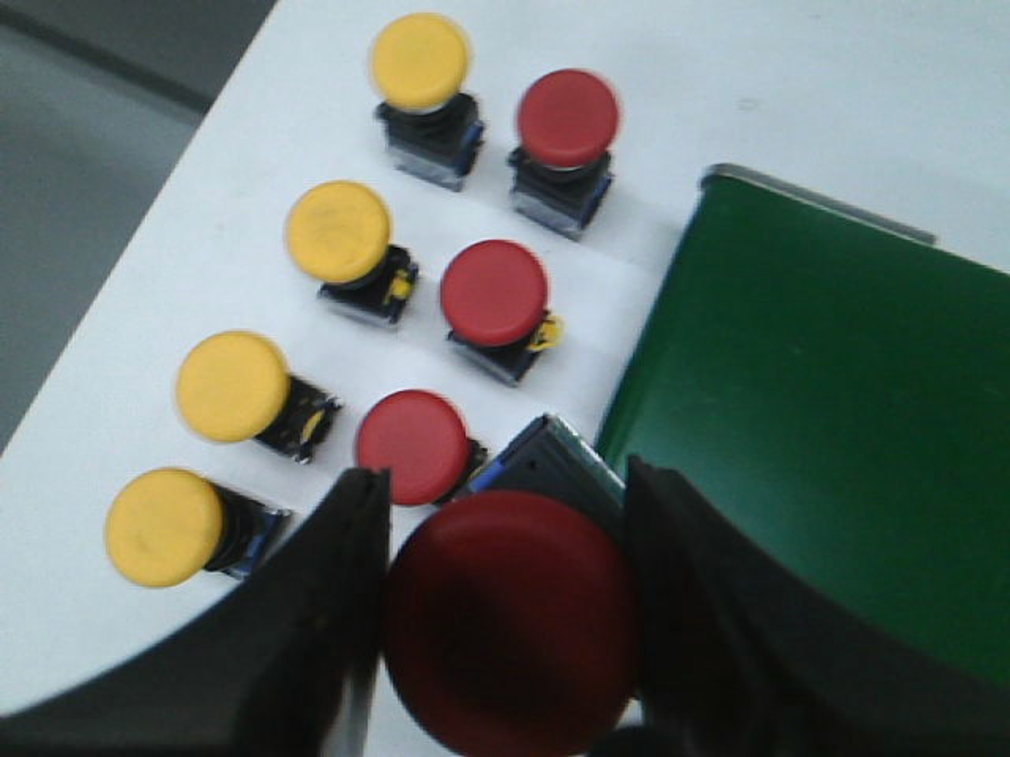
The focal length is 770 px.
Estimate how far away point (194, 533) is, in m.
0.26
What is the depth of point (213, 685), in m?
0.06
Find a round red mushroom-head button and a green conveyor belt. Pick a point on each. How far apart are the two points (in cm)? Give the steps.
Round red mushroom-head button: pixel (512, 619), depth ≈ 10.9 cm
Green conveyor belt: pixel (821, 426), depth ≈ 25.7 cm
Gap across the image ≈ 10.4 cm
Depth gap = 25.7 - 10.9 = 14.8 cm
Total distance = sqrt(gap across the image^2 + depth gap^2) = sqrt(10.4^2 + 14.8^2) = 18.1 cm
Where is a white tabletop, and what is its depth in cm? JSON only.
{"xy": [821, 96], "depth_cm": 36.3}
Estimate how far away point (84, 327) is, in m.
0.35
